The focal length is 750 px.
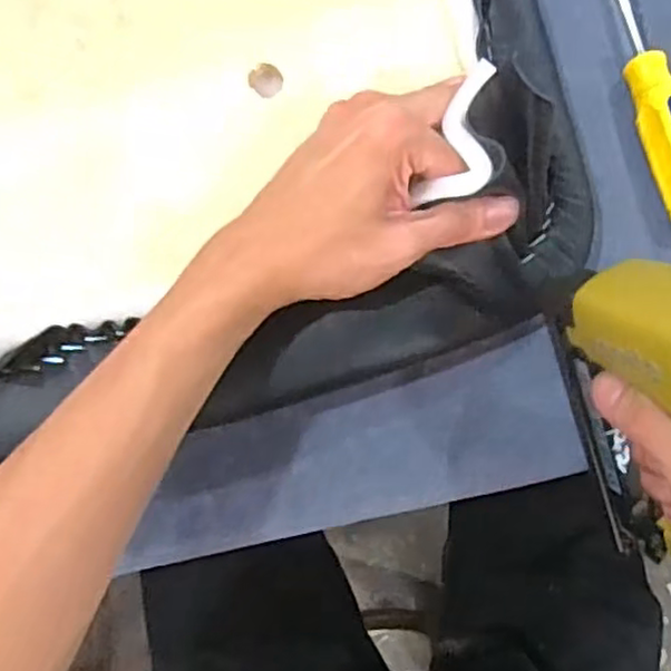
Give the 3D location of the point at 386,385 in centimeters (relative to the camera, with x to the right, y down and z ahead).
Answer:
(3.0, 2.9, 42.3)

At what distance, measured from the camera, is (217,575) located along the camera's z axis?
0.514 meters

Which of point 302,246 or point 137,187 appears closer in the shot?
point 302,246

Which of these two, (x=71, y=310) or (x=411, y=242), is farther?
(x=71, y=310)

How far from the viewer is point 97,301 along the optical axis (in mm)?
394

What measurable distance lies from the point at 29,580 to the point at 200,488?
138 mm

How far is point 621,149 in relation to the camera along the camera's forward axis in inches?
16.79

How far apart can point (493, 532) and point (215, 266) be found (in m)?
0.317

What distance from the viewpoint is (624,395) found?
304 mm

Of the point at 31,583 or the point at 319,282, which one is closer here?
the point at 31,583

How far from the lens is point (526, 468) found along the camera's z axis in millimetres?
408

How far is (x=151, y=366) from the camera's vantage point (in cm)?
31.4

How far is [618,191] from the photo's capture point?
42.5cm

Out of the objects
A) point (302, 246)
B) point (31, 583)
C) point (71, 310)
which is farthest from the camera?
point (71, 310)

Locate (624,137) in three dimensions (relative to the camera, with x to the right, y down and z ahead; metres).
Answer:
(0.170, -0.115, 0.427)

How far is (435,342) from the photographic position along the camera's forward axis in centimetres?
39.0

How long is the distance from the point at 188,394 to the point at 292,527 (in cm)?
13.3

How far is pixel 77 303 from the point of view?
0.391m

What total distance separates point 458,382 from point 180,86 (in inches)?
8.43

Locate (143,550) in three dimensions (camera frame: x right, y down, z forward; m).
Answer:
(-0.102, 0.117, 0.415)

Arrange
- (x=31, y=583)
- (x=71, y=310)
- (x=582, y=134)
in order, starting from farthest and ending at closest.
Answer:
1. (x=582, y=134)
2. (x=71, y=310)
3. (x=31, y=583)

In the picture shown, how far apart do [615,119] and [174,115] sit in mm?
247
